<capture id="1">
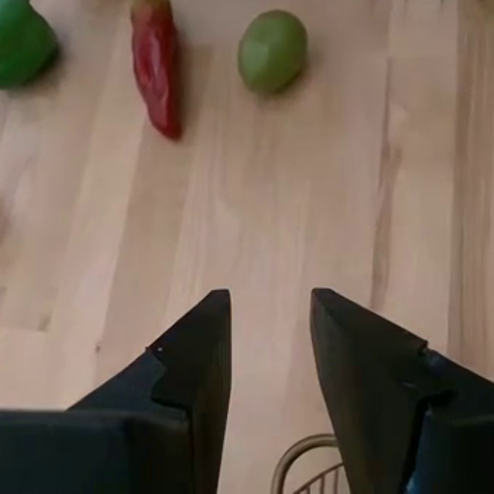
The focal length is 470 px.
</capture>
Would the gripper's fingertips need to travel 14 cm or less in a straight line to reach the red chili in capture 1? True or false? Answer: False
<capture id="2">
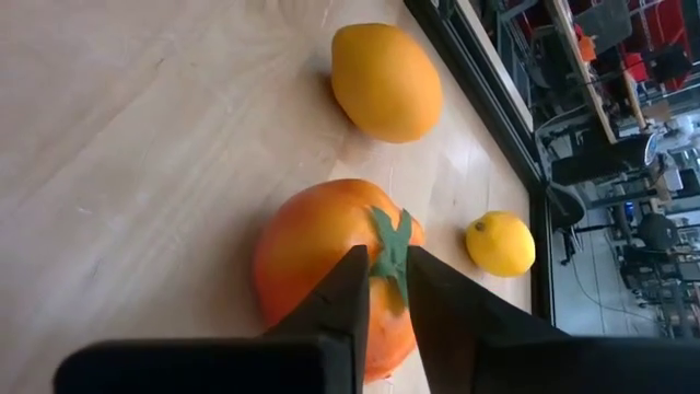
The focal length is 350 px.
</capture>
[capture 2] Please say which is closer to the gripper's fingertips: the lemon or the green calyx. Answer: green calyx
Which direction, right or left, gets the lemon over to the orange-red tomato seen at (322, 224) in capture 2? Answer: left
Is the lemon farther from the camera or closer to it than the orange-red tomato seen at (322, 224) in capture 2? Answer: farther
